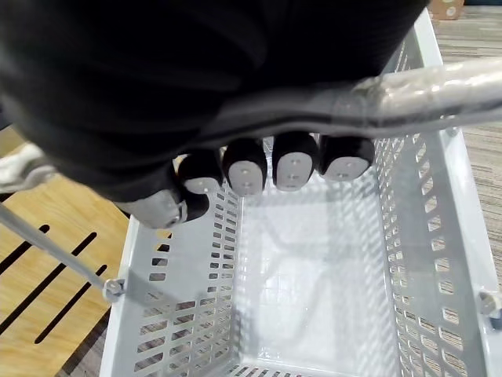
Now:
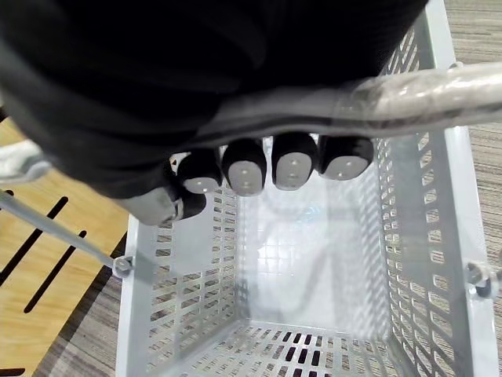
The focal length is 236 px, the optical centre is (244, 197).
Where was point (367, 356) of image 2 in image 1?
out of view
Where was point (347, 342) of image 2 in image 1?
out of view
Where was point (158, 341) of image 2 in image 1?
out of view
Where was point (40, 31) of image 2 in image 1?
on the gripper
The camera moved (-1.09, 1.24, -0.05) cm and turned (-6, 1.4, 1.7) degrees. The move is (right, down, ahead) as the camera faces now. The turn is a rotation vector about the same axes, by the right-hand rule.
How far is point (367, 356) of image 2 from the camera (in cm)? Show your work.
Same point in image 1: out of view, so can't triangulate
Depth by eye ~ 26.9 cm
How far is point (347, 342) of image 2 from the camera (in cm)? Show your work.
Same point in image 1: out of view, so can't triangulate
Depth by eye ~ 29.8 cm
